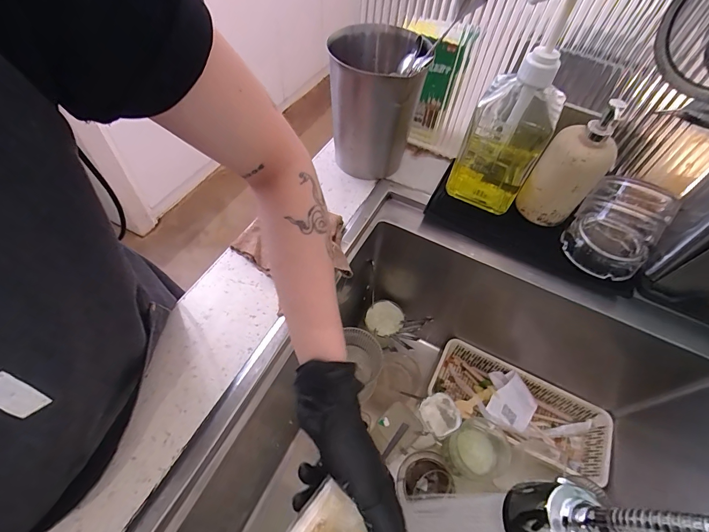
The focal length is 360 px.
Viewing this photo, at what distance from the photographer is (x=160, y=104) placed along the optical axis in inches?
8.56

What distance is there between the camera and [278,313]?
440 millimetres

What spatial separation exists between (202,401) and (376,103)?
42.3 cm

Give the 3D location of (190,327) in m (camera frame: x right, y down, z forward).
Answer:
(-0.193, 0.073, 0.423)

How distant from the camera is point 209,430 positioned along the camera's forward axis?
36.1 cm

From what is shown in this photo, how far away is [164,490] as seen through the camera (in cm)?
33.1

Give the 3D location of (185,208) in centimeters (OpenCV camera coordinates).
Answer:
(-71.9, -24.3, 152.8)

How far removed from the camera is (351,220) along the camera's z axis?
0.535 meters

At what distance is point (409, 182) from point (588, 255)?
0.276 metres

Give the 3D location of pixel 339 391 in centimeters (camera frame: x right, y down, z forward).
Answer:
(-1.2, 10.0, 28.6)

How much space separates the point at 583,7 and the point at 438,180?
0.877 ft

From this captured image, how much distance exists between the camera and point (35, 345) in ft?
0.668

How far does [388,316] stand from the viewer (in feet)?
2.235

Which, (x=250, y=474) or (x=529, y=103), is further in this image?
(x=250, y=474)

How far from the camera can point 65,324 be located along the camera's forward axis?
0.715 ft

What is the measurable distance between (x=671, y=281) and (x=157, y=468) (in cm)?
61.6

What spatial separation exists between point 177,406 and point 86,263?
0.207 meters

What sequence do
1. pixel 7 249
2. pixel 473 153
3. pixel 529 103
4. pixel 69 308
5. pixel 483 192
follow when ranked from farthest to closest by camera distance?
1. pixel 483 192
2. pixel 473 153
3. pixel 529 103
4. pixel 69 308
5. pixel 7 249

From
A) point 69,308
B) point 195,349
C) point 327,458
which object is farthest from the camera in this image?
point 195,349

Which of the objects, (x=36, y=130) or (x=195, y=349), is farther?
(x=195, y=349)

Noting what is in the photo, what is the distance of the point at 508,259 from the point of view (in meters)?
0.532

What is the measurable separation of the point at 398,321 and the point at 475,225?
9.23 inches

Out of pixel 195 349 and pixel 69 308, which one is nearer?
pixel 69 308
